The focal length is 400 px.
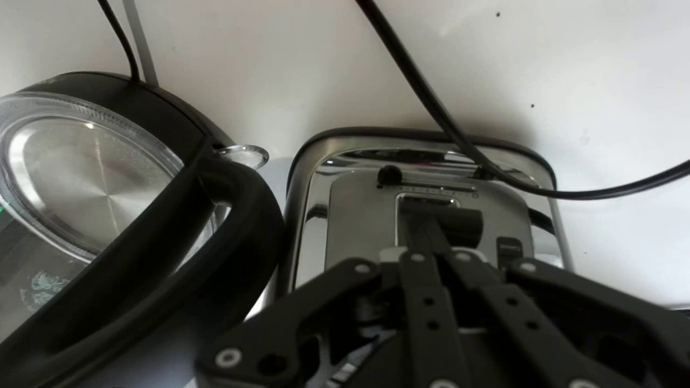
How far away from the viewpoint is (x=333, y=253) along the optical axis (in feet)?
0.66

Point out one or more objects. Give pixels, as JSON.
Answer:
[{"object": "black cord", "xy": [425, 96]}]

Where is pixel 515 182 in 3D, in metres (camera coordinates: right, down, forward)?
(0.095, -0.007, 0.224)

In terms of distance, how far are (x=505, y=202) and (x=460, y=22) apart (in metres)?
0.10

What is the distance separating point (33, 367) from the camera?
0.14 m

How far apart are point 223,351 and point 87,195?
0.814 feet

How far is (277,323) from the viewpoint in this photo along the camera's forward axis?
3.75 inches

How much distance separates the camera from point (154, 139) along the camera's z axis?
0.764ft

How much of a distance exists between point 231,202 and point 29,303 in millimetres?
187

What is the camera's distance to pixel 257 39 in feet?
0.80

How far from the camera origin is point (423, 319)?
0.09 metres

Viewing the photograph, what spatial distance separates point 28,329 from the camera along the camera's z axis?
0.509 ft

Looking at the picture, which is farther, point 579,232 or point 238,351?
point 579,232

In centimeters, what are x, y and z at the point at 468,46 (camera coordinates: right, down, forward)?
(7.0, -8.7, 22.8)

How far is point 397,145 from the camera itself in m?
0.25

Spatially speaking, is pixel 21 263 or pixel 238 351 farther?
pixel 21 263

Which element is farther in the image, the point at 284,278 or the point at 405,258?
the point at 284,278

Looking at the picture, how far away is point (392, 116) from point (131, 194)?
0.610 feet
